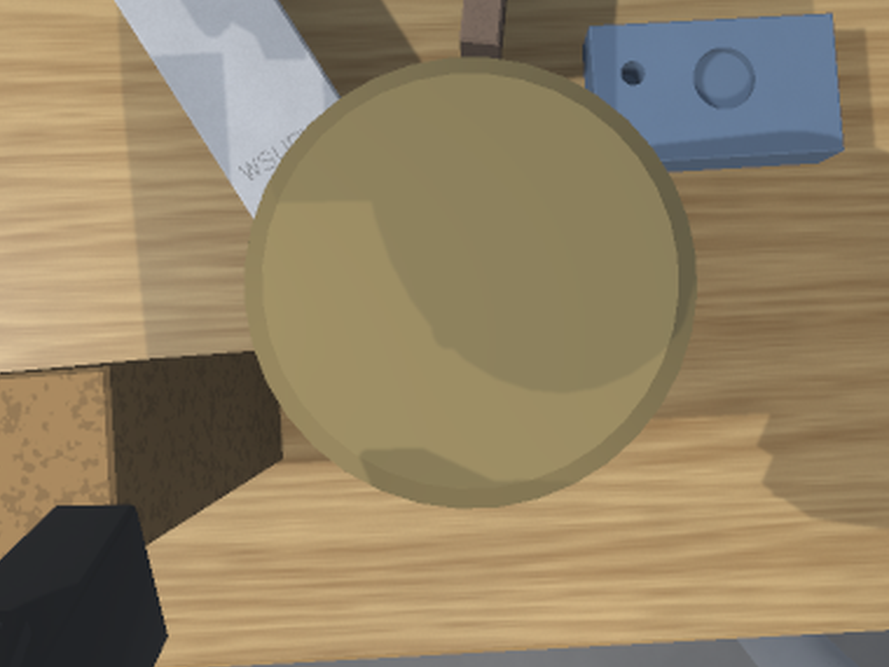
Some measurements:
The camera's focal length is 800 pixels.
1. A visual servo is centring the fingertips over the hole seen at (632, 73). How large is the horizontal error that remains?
approximately 10.4 cm
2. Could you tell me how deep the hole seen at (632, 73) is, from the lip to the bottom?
approximately 1.2 cm
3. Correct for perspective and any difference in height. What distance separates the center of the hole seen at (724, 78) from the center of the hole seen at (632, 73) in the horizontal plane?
approximately 2.6 cm
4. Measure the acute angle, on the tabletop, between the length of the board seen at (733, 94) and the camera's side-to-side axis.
approximately 4°
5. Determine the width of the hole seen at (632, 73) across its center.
approximately 0.7 cm
